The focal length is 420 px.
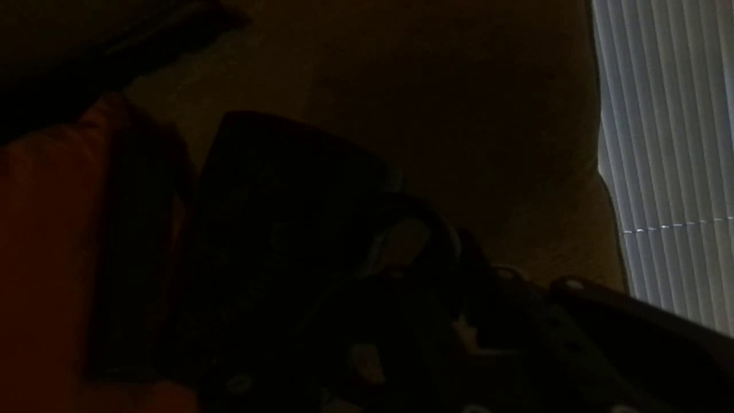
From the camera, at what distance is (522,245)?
416 mm

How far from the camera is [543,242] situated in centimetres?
41.9

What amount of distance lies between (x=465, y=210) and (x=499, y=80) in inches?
4.71

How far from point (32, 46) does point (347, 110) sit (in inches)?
8.97

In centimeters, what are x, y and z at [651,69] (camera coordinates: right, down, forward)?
(47.8, -23.4, 71.5)

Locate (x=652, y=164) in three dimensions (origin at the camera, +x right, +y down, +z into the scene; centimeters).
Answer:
(50.4, -7.8, 75.2)

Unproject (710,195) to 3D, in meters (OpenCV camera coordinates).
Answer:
(0.595, -0.022, 0.738)

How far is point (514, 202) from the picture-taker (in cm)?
40.1

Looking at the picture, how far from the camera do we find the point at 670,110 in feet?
2.370

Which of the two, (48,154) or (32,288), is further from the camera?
(48,154)

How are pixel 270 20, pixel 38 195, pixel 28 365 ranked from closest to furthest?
pixel 28 365
pixel 38 195
pixel 270 20

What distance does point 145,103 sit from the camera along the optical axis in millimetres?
385

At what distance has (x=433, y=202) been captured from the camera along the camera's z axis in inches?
15.38

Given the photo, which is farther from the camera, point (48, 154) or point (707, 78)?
point (707, 78)

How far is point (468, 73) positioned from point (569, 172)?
0.464 ft

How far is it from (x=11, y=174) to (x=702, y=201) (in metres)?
0.942

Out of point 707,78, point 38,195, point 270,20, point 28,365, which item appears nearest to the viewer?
point 28,365

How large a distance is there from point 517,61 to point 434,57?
0.075 meters

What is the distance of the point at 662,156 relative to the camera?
2.443ft

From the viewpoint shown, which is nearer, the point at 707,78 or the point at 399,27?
the point at 399,27

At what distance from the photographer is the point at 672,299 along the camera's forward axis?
31.99 inches

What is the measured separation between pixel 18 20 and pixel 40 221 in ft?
0.411

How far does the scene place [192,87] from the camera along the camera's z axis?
37.7 centimetres
